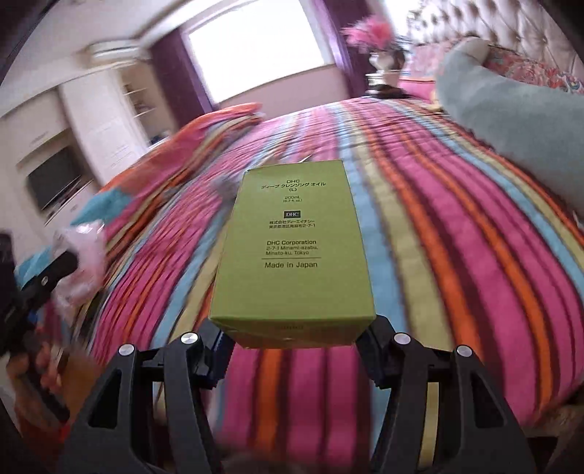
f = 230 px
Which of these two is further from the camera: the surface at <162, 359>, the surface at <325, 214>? The surface at <325, 214> lies farther out.
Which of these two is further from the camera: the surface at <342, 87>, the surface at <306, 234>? The surface at <342, 87> lies farther out.
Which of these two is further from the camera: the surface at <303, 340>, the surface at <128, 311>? The surface at <128, 311> lies farther out.
